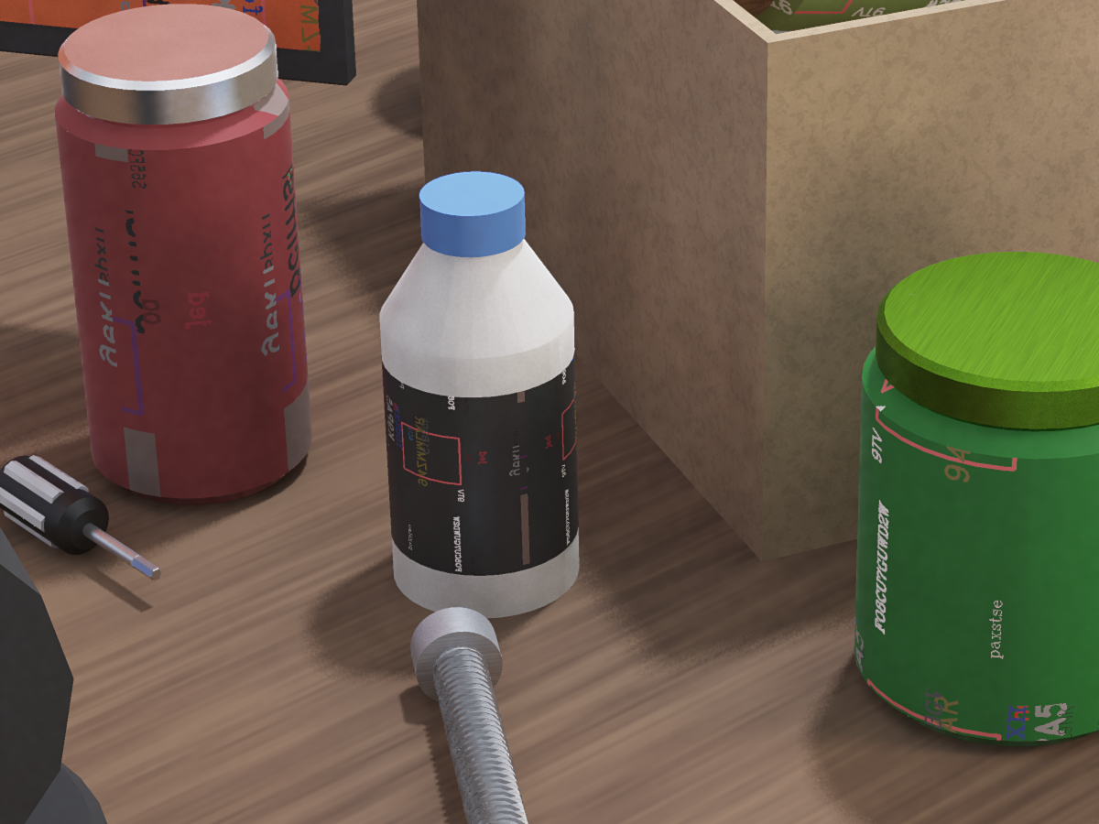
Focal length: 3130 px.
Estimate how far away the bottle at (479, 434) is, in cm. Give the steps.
Physical span ≈ 13.3 cm
Opposite edges: (472, 172), (485, 617)
Span in pixels = √((485 − 472)² + (617 − 172)²) = 445 px
Distance from the camera = focal length × physical span ÷ span in pixels = 3130 × 13.3 ÷ 445 = 93.5 cm
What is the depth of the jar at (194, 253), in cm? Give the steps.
Physical span ≈ 7.0 cm
Opposite edges: (71, 262), (298, 246)
Span in pixels = √((298 − 71)² + (262 − 246)²) = 228 px
Distance from the camera = focal length × physical span ÷ span in pixels = 3130 × 7.0 ÷ 228 = 96.1 cm
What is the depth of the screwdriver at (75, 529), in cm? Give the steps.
Physical span ≈ 1.9 cm
Opposite edges: (62, 549), (97, 498)
Span in pixels = √((97 − 62)² + (549 − 498)²) = 62 px
Distance from the camera = focal length × physical span ÷ span in pixels = 3130 × 1.9 ÷ 62 = 95.9 cm
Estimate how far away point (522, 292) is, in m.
0.895
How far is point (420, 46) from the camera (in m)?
1.171
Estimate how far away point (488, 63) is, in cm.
110.2
